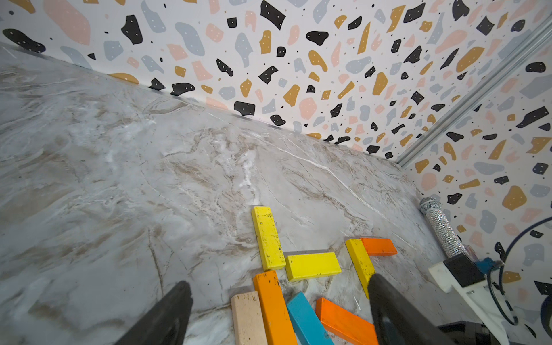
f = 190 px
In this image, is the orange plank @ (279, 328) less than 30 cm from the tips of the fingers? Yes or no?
yes
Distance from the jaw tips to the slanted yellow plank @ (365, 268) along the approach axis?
16.1 cm
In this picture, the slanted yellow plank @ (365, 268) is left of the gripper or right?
right
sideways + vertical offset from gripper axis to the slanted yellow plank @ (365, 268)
right 15.3 cm, down 18.1 cm
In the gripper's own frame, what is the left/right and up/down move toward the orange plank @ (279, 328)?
right 0.7 cm, down 14.5 cm
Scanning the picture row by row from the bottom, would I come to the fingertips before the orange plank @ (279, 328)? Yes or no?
no
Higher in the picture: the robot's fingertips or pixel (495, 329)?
the robot's fingertips
